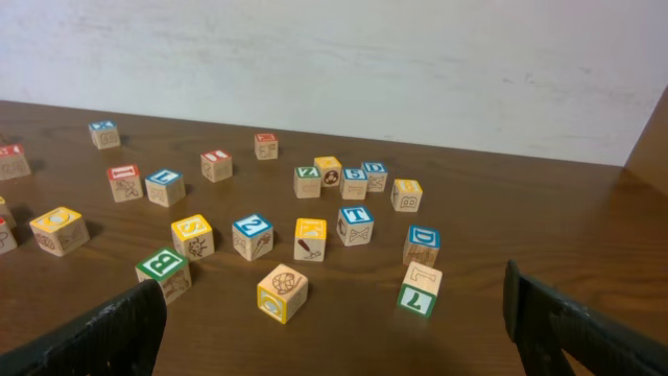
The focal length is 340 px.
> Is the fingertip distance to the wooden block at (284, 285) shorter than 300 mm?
Yes
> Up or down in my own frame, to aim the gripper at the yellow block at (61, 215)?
Down
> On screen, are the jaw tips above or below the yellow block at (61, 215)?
Below
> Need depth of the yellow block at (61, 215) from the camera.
312 mm
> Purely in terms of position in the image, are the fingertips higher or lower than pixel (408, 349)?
Higher
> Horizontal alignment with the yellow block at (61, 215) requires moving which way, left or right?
Left
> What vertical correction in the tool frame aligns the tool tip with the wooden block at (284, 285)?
Down: 114 mm
